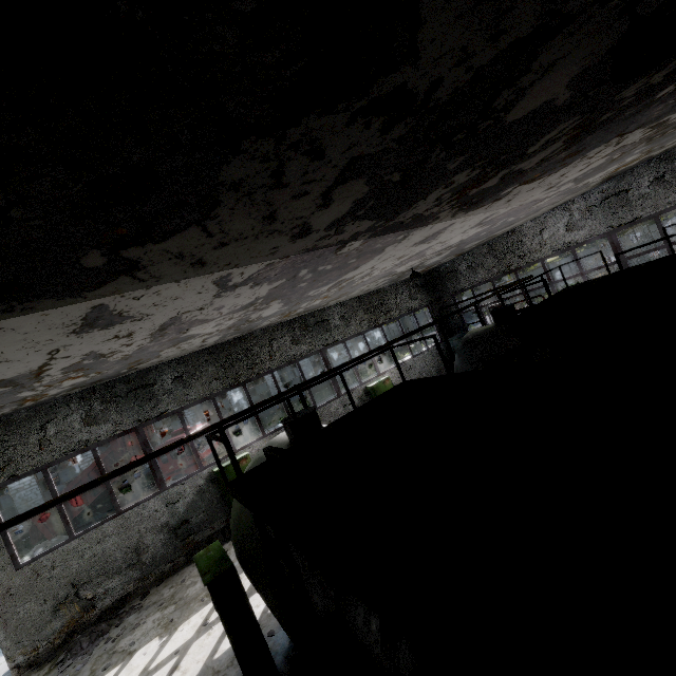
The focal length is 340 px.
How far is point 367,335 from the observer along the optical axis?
47188mm

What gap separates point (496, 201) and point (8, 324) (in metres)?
9.50

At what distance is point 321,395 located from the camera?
1475 inches

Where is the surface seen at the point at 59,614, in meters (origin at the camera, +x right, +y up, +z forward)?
(-8.16, -8.10, 9.91)

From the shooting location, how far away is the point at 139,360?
33.4 ft

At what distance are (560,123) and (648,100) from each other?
6.71 ft

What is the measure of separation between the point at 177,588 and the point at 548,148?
576 inches

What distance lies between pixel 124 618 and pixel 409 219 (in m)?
13.5

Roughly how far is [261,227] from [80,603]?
1303 centimetres

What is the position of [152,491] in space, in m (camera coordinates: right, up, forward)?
(-9.87, -8.18, 18.00)

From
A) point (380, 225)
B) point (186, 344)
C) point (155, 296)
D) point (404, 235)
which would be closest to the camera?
point (155, 296)

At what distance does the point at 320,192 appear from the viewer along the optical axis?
389 centimetres

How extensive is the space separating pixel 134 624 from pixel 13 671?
11.0 feet

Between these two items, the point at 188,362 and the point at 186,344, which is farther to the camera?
the point at 188,362

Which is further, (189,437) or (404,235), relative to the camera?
(404,235)

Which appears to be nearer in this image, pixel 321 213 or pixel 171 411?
pixel 321 213

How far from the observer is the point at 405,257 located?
11.2 metres

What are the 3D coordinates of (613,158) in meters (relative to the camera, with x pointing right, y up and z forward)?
(7.35, 4.78, 9.02)

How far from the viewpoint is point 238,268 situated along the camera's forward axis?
539 centimetres

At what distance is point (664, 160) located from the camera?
11578 millimetres

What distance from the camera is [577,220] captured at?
1407 centimetres

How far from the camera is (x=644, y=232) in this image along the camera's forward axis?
36844mm

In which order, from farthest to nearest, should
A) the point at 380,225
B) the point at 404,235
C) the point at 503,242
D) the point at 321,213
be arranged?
the point at 503,242 > the point at 404,235 > the point at 380,225 > the point at 321,213
